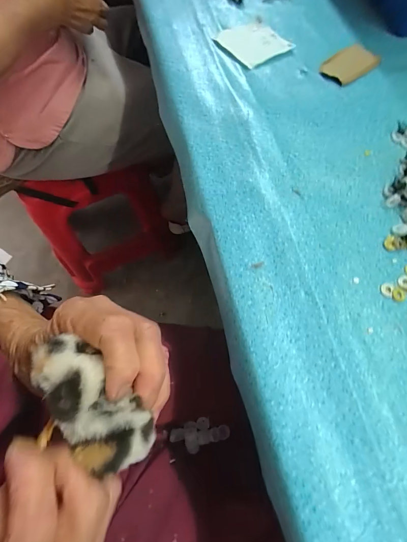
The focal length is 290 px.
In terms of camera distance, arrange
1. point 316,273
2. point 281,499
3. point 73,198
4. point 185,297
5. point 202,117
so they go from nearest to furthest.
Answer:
point 281,499 < point 316,273 < point 202,117 < point 73,198 < point 185,297

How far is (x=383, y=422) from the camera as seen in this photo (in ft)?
0.681

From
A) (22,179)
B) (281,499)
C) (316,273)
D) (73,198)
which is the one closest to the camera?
(281,499)

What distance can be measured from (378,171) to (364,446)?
249 mm

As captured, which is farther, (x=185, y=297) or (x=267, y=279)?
(x=185, y=297)

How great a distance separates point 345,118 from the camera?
0.319 meters

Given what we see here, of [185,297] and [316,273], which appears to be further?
[185,297]

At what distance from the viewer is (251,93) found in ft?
1.096

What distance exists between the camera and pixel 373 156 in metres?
0.302

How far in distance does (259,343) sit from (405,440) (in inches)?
4.65

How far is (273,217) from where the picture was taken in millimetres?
269

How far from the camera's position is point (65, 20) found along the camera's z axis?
44.2cm

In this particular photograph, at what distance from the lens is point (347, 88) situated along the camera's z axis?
339mm

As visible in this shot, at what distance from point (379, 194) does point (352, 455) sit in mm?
229

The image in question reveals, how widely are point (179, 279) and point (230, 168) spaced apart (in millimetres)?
768

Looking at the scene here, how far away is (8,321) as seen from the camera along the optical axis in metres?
0.235

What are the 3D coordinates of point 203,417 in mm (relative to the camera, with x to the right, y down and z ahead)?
(0, 187, 371)

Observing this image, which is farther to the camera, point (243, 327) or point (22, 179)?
point (22, 179)

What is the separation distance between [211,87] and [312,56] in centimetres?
13.8

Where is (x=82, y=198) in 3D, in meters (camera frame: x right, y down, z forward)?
(-0.293, -0.175, 0.701)

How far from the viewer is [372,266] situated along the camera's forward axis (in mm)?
256

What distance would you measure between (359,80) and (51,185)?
0.595m

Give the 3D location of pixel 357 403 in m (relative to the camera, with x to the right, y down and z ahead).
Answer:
(0.113, 0.097, 0.213)
